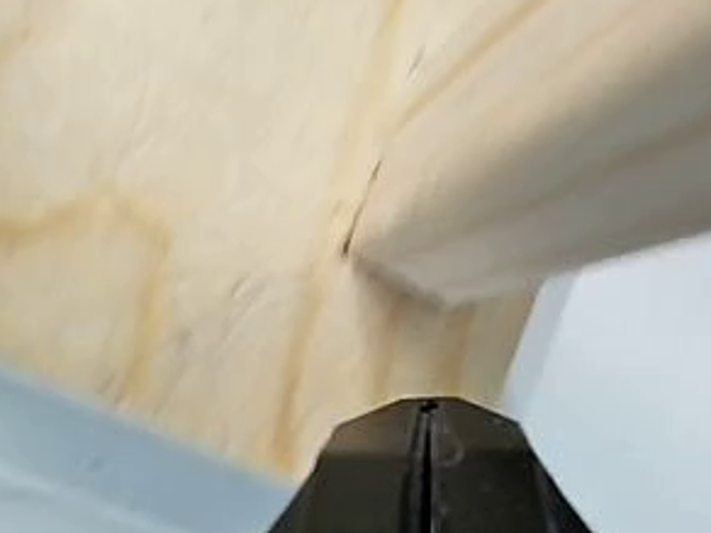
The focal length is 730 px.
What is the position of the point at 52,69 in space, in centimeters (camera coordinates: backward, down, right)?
(-11.8, -2.8, -4.4)

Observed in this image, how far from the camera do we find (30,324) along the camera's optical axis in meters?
0.11

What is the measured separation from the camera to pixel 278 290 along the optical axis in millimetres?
115

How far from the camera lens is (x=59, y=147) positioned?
11.4 centimetres

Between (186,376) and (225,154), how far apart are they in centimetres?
3.4

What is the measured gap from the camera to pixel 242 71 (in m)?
0.12

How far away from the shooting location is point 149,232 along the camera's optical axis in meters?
0.11

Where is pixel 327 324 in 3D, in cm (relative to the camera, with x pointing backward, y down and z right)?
(-11.5, 0.9, -0.4)

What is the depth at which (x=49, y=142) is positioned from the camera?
11.4 cm

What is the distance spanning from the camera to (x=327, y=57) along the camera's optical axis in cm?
12.6

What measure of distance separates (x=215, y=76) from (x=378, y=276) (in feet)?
0.13

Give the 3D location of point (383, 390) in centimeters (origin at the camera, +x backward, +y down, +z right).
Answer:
(-11.4, 1.9, 0.4)

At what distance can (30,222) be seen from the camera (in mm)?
111

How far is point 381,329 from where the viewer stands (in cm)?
11.6

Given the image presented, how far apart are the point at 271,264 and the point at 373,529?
0.06 m

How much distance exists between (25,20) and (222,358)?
0.06 m
